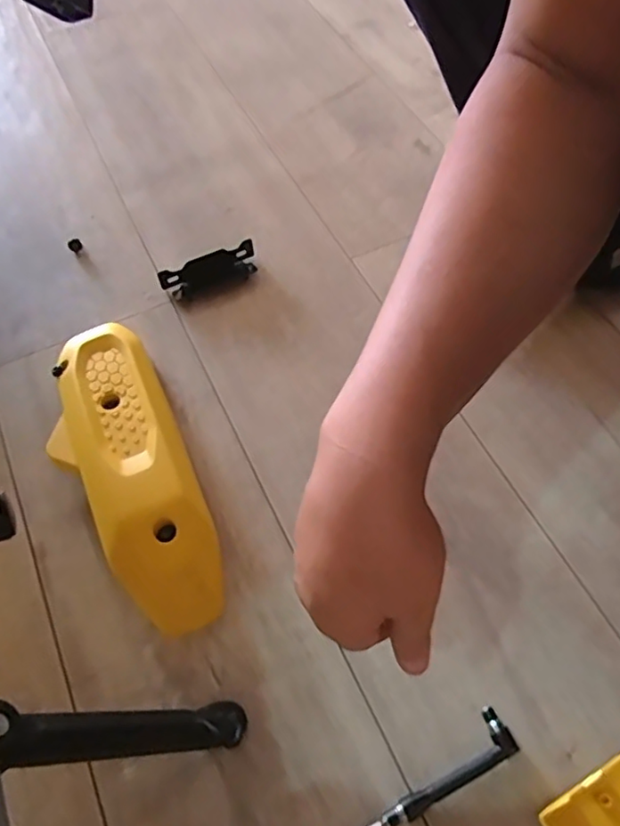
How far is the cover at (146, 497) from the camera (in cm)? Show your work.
Opposite edges: (70, 340), (194, 631)
Physical size ≈ 27.9 cm
Size in the image = √((194 - 70)² + (631 - 340)²) = 316 px
Focal length ≈ 600 px
Depth = focal length × physical size / size in the image = 600 × 27.9 / 316 = 53.0 cm
